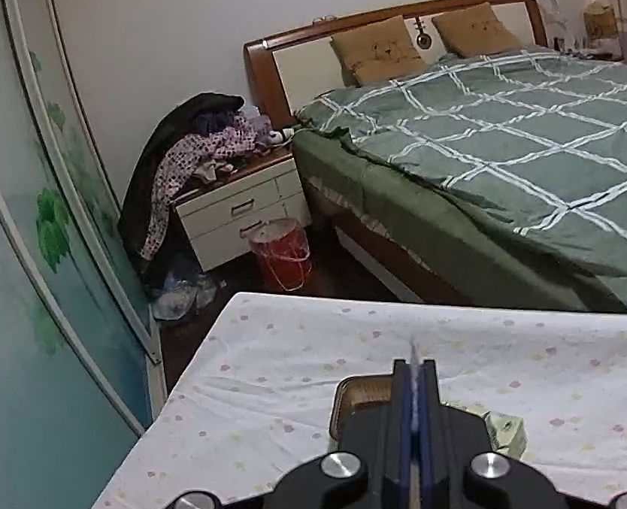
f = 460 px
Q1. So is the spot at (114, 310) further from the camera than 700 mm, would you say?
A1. yes

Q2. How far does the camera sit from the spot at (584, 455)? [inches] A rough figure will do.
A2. 11 in

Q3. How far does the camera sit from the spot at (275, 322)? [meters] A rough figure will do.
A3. 0.52 m

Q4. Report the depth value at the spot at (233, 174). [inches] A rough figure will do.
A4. 81 in

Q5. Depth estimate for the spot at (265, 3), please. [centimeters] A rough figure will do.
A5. 217 cm

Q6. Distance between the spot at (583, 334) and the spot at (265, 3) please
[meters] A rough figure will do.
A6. 2.34 m

